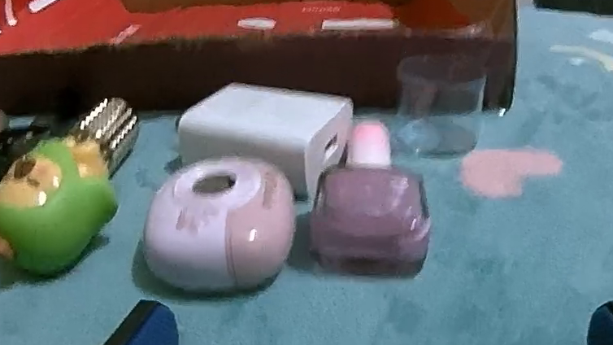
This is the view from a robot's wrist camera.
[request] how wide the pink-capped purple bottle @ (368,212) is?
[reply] 33 mm.
